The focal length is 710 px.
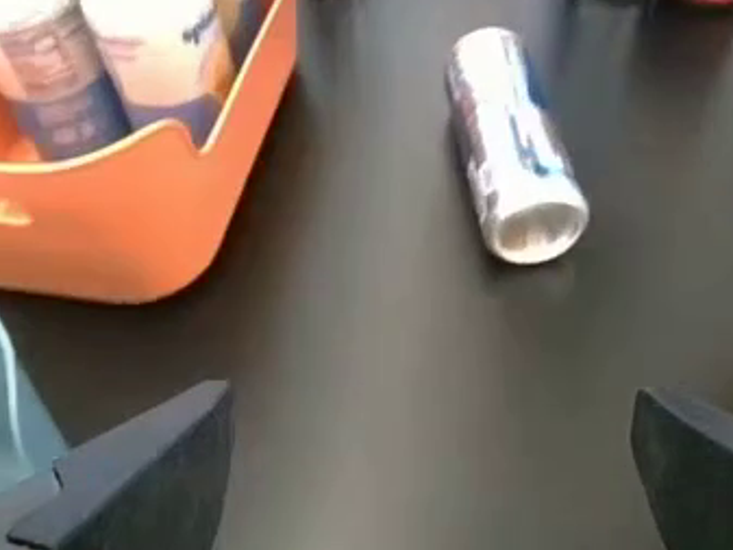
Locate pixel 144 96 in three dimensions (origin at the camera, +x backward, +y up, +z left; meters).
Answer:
(-0.375, 0.094, 0.117)

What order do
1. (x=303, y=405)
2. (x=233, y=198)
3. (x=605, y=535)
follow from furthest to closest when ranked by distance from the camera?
(x=233, y=198) → (x=303, y=405) → (x=605, y=535)

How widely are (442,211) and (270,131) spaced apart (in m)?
0.130

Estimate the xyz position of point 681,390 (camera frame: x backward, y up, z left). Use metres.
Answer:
(-0.324, -0.054, -0.146)

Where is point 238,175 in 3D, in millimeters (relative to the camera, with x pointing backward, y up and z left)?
(-392, 55, 71)

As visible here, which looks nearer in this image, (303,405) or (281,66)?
(303,405)

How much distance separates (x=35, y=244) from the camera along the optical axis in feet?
1.065

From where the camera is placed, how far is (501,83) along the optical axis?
1.276 feet

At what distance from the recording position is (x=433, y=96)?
1.524 ft

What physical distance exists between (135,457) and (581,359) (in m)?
0.292

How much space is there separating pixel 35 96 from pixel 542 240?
0.284 m

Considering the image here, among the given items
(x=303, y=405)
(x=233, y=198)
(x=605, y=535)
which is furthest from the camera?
(x=233, y=198)

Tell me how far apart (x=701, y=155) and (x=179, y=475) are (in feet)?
1.339

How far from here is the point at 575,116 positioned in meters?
0.444

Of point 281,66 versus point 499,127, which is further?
point 281,66

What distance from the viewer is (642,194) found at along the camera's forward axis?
0.399 metres

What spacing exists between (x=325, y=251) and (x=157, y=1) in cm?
15.0

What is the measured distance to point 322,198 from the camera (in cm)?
41.7

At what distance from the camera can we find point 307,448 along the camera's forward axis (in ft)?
1.052

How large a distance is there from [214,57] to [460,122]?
140 mm

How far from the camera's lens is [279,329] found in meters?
0.362

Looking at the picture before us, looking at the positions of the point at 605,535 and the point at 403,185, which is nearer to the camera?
the point at 605,535

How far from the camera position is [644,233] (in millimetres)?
382
